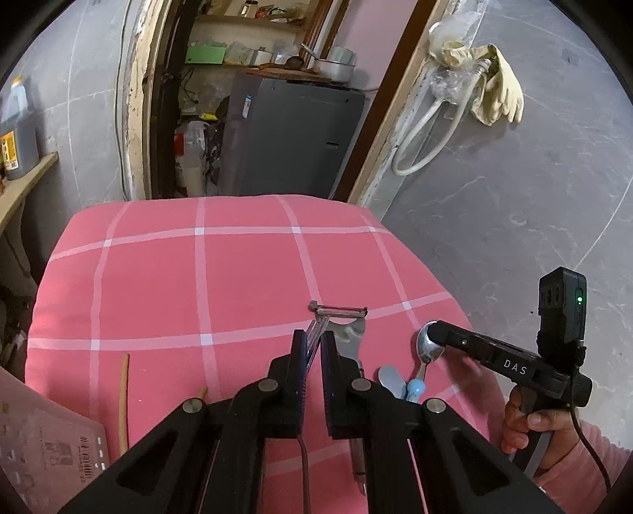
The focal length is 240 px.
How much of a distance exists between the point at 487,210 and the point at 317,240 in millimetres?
550

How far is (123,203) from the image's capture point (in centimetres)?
23.1

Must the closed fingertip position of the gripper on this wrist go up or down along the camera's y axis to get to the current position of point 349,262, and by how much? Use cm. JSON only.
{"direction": "up", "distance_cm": 4.9}

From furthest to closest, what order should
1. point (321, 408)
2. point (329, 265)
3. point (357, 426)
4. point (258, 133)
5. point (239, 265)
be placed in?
1. point (258, 133)
2. point (329, 265)
3. point (239, 265)
4. point (321, 408)
5. point (357, 426)

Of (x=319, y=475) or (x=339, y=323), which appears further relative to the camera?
(x=339, y=323)

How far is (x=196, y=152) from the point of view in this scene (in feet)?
3.889

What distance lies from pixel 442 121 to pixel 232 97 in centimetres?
100.7

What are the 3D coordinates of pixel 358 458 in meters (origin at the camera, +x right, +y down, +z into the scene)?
(0.034, 0.136, 0.142)

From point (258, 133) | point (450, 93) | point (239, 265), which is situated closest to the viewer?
point (239, 265)

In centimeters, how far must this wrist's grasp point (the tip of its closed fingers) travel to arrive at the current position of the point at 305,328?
7.6

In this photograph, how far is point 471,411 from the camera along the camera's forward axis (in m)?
0.174

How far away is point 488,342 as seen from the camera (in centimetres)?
15.6

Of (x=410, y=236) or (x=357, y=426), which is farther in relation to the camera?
(x=410, y=236)

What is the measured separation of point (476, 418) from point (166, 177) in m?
1.570

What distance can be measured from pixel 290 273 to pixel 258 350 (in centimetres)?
8.1

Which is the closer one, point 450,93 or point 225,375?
point 225,375

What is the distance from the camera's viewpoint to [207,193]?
1.481m

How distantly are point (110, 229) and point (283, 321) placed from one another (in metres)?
0.209

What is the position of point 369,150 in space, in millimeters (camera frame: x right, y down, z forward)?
(186, -415, 718)

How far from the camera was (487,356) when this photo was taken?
0.487ft

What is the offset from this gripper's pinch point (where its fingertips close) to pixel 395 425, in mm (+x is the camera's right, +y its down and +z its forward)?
(22, 6, -76)

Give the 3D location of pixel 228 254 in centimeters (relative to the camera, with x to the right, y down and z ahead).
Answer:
(-7.9, -1.9, 21.7)

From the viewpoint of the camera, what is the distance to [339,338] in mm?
207

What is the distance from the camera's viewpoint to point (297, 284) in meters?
0.226

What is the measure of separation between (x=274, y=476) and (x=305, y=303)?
0.486ft

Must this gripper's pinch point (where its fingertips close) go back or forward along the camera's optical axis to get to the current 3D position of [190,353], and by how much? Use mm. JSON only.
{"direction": "forward", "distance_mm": 32}

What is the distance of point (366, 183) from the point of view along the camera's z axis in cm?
77.9
